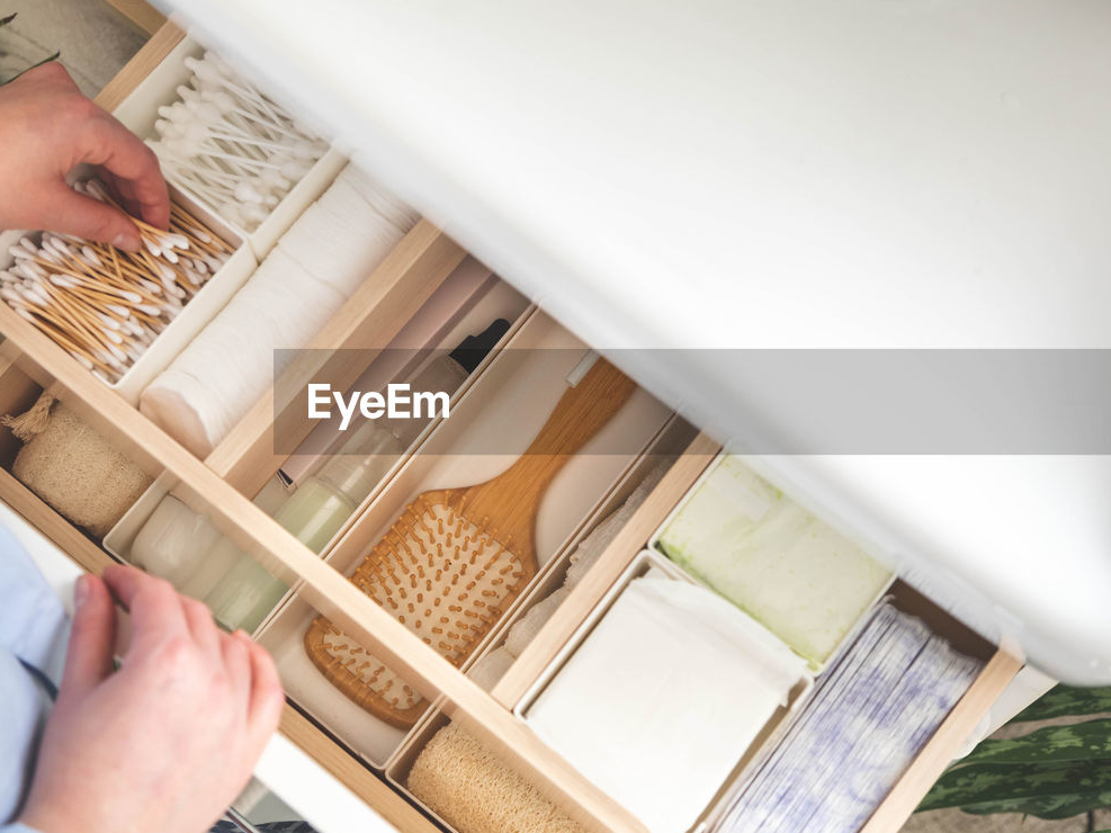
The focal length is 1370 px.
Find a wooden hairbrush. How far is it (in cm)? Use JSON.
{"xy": [462, 554], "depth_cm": 73.8}
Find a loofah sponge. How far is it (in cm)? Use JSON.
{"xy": [73, 466], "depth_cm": 75.0}
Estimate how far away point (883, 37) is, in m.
0.512
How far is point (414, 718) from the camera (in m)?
0.750
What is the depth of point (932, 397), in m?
0.466
